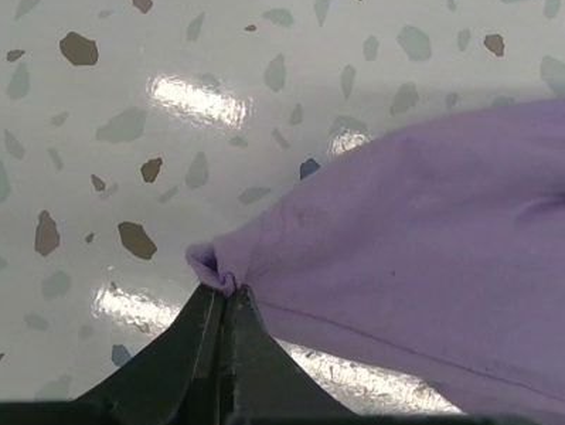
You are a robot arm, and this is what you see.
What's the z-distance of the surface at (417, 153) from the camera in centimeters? 24.2 cm
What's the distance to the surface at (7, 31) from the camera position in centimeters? 24.7 cm
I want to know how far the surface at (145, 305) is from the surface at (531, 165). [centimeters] 18.4 cm
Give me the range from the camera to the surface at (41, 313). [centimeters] 25.3 cm
